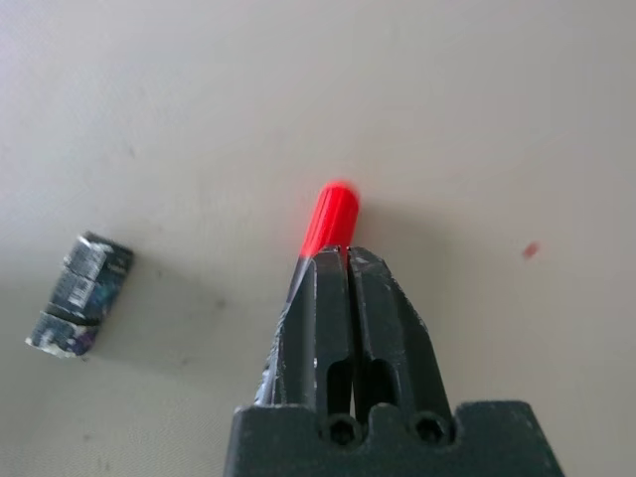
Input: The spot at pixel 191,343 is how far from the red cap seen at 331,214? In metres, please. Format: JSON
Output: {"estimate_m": 0.076}
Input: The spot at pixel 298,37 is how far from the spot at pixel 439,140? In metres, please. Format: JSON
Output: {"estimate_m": 0.085}
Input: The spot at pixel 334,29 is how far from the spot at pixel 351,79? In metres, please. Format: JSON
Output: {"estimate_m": 0.029}
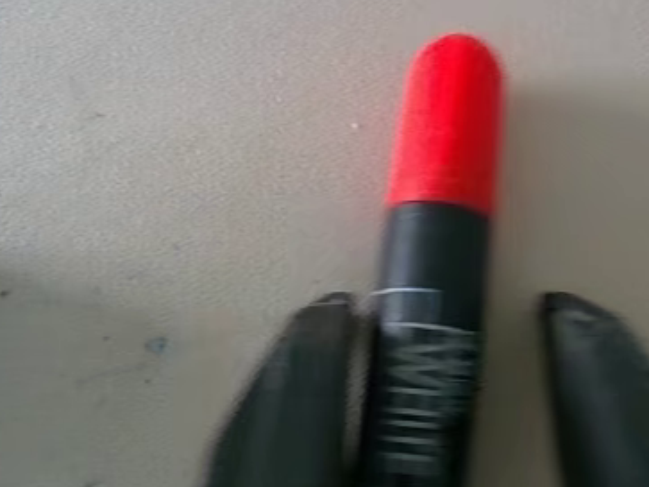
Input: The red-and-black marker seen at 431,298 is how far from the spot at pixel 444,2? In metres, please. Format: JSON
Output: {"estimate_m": 0.075}
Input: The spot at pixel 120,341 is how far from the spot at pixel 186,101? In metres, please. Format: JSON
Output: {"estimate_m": 0.052}
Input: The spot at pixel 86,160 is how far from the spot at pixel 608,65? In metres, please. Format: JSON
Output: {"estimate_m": 0.113}
